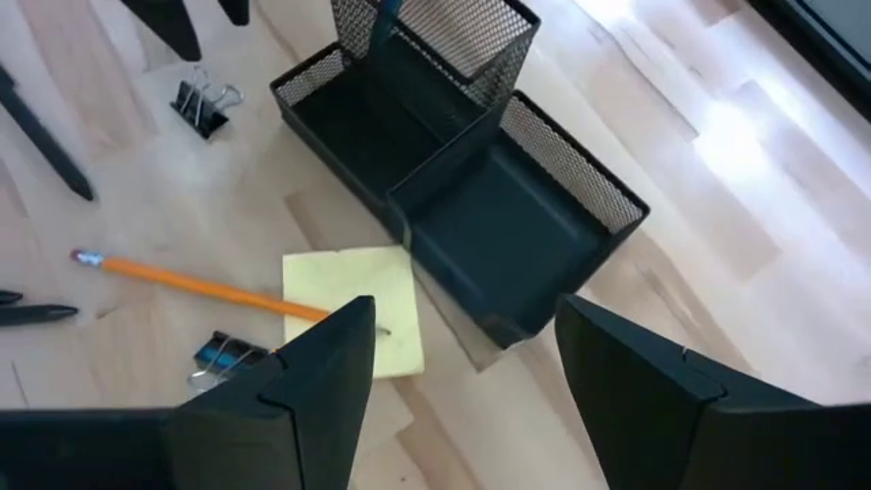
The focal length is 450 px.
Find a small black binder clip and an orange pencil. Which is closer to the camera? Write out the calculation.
Small black binder clip: at (200, 109), depth ≈ 28.8 cm
Orange pencil: at (116, 264), depth ≈ 25.1 cm
Comparison: 25.1 < 28.8
Closer to the camera: orange pencil
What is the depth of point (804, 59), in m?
0.351
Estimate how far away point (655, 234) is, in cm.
29.3
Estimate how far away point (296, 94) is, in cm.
28.0
